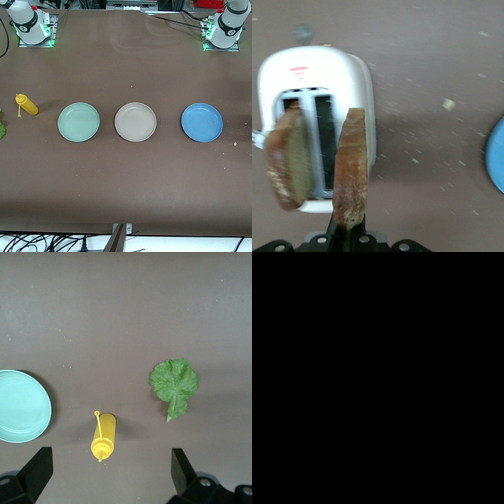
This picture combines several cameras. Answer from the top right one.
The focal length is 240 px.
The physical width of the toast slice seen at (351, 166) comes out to 0.8 inches.
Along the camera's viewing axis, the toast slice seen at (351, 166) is 5.5 inches out.
